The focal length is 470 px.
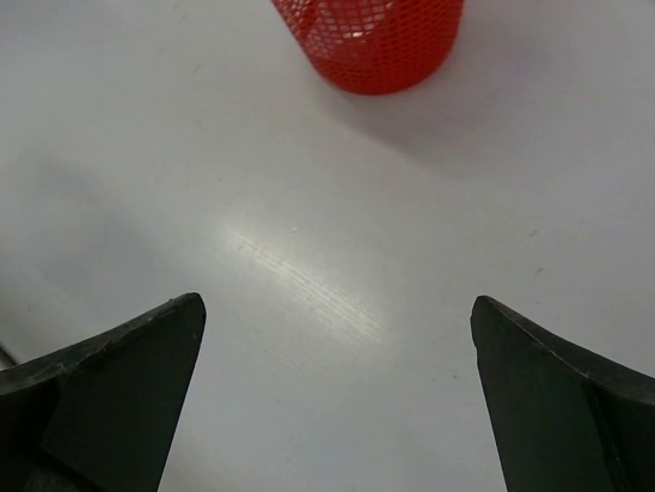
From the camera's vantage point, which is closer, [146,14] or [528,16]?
[528,16]

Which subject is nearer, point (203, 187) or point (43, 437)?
point (43, 437)

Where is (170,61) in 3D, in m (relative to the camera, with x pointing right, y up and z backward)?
(-0.197, 0.231, -0.597)

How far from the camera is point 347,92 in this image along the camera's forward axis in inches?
20.60

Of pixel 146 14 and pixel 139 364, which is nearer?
pixel 139 364

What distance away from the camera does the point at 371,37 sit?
1.356 ft

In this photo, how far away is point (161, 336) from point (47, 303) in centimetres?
48.6

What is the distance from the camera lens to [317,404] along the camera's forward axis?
0.427m

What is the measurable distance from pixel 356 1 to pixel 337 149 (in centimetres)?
16.4

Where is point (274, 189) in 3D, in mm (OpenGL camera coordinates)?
(-56, 60, -506)

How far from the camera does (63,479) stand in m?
0.083

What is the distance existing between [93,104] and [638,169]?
624 mm

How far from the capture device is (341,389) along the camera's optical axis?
0.426 metres

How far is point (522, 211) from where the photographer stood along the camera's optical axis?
0.438 metres

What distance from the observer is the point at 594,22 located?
481 mm

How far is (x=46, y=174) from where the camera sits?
585mm

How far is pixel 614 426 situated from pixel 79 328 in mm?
541

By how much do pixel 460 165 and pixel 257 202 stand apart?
0.215 meters

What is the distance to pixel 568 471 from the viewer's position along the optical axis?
8.0 cm

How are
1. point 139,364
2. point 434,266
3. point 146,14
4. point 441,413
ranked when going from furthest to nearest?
point 146,14, point 434,266, point 441,413, point 139,364

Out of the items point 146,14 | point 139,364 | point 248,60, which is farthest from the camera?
point 146,14

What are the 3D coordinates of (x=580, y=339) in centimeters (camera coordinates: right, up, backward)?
(21.9, -8.1, -39.2)
